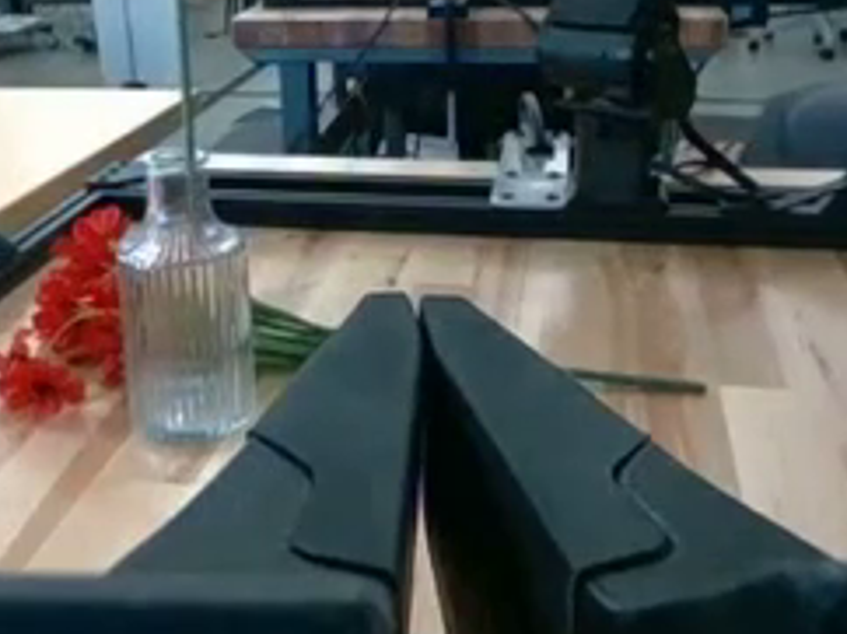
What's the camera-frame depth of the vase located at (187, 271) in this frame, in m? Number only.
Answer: 0.475
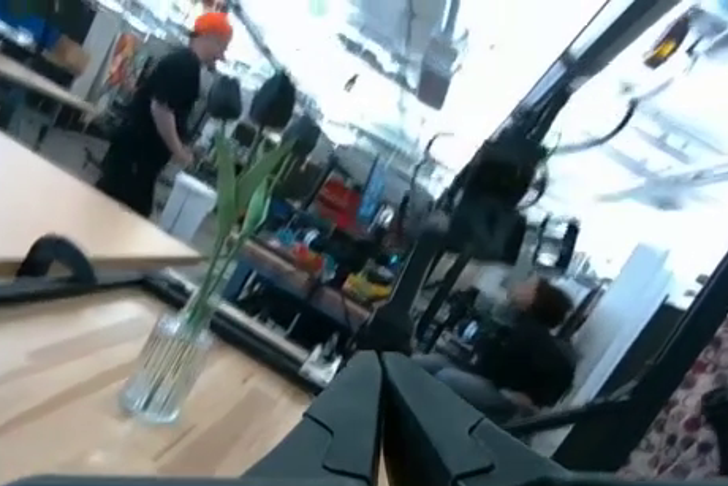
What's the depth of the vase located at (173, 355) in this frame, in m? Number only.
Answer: 0.463
